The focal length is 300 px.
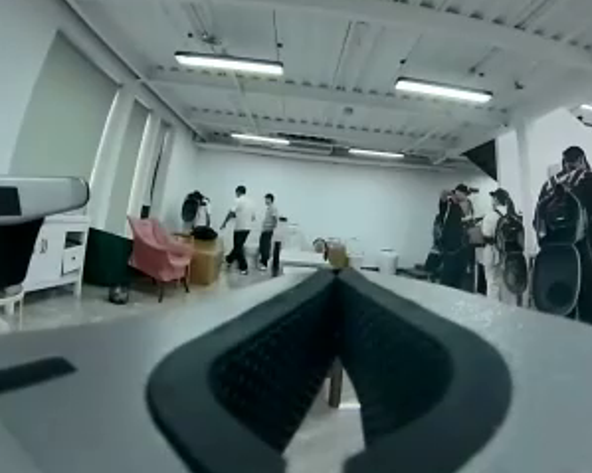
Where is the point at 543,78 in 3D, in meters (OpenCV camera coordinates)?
(2.954, -1.637, 2.428)

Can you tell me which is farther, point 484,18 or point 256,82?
point 256,82

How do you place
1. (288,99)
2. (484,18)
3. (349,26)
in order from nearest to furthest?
1. (484,18)
2. (349,26)
3. (288,99)

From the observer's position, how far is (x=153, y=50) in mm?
3087

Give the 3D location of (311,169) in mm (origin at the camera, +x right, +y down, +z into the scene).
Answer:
(305, -1323, 5878)

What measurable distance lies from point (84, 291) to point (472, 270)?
4.791 metres

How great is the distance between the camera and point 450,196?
371.4 centimetres

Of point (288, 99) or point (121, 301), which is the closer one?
point (121, 301)

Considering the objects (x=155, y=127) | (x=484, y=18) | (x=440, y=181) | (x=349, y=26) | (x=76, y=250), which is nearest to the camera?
(x=484, y=18)

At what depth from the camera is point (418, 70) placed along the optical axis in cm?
280.4

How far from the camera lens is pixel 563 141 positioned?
3683 millimetres

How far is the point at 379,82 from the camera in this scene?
3.248 meters

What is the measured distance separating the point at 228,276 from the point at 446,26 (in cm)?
479.8

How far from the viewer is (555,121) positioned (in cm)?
362.6

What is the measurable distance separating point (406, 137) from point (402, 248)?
7.597 ft

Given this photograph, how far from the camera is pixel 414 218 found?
19.217 feet

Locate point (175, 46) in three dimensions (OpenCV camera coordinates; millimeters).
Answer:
(-1539, -2121, 2948)

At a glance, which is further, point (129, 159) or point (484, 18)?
point (129, 159)

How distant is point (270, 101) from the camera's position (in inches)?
170.21

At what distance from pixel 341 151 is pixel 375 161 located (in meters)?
0.735

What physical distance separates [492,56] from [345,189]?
3873 mm

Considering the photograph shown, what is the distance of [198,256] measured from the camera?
4411mm

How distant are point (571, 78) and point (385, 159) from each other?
150.82 inches
